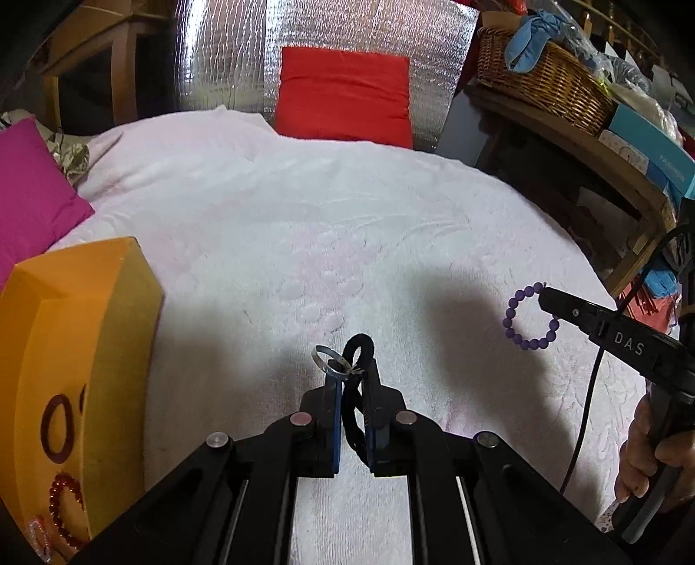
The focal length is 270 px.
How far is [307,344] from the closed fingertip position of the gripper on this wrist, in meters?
0.068

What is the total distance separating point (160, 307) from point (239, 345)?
0.279ft

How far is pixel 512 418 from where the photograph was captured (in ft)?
0.555

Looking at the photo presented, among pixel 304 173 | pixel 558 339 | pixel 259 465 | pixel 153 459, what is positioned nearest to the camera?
pixel 259 465

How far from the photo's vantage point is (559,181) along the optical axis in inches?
25.84

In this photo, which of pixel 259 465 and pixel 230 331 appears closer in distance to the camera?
pixel 259 465

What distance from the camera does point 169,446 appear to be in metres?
0.124

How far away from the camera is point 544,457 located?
0.146 meters

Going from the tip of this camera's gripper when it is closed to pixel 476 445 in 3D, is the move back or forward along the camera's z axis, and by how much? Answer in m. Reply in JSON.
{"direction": "back", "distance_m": 0.067}

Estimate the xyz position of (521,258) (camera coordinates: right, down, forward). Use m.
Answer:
(0.257, -0.059, 0.327)

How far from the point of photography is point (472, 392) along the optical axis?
0.597 ft

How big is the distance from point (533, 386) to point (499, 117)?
3.484 feet

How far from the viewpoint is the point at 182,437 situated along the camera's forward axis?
131mm

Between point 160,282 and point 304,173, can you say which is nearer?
point 160,282

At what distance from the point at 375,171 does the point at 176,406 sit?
17.30 inches

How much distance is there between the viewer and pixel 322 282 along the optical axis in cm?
23.2

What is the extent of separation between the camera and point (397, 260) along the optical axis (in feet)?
0.866

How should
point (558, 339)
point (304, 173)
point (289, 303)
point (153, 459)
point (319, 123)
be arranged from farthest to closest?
point (319, 123), point (304, 173), point (558, 339), point (289, 303), point (153, 459)

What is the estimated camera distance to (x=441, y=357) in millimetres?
199

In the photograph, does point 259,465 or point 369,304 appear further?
point 369,304

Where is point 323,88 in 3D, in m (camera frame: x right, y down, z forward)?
(-0.064, -0.598, 0.584)

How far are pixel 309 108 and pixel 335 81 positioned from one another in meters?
0.134

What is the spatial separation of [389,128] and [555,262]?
56.6cm

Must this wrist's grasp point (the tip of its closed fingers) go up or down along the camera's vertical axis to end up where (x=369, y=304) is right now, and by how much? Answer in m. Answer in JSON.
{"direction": "up", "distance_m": 0.031}

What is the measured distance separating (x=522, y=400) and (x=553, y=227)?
50.5 cm

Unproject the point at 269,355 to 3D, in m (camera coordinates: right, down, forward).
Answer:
(-0.055, 0.040, 0.182)

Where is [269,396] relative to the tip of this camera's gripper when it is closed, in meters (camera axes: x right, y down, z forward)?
(-0.050, 0.029, 0.032)
